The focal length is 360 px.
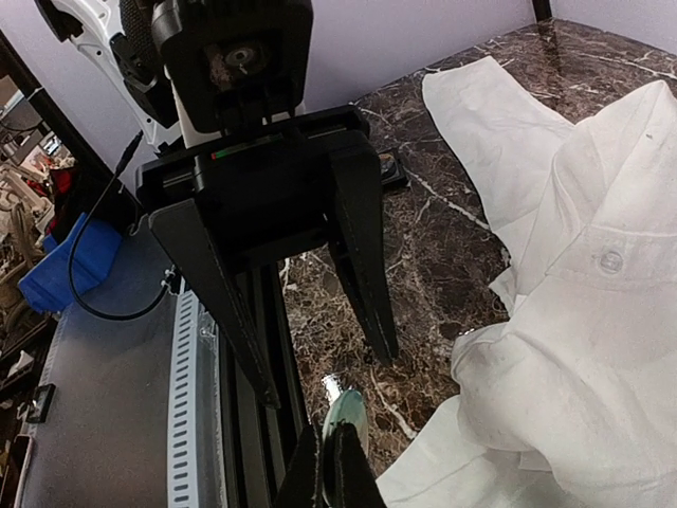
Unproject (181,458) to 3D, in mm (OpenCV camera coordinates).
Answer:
(-137, 188, 280)

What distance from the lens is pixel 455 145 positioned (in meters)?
0.399

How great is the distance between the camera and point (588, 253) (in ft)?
0.466

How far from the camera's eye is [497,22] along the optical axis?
1.919 ft

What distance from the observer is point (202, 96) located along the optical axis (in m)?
0.085

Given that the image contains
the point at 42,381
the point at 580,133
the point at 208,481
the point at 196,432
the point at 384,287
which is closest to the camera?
the point at 384,287

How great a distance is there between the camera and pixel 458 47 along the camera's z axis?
1.996 ft

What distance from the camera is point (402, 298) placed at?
303 mm

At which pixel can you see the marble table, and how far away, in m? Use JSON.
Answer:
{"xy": [445, 245], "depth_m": 0.318}

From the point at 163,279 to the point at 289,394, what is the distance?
286 mm

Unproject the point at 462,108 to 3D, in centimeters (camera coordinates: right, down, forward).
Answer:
(18.2, -19.9, 44.3)

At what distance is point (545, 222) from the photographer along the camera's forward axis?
0.754 ft

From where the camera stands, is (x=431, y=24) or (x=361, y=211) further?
(x=431, y=24)

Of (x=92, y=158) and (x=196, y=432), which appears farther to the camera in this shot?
(x=92, y=158)

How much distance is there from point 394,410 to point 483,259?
145mm

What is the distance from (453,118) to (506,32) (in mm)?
388

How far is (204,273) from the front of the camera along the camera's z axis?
11.6 centimetres

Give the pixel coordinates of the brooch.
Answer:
[345, 415]

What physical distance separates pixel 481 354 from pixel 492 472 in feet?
0.236
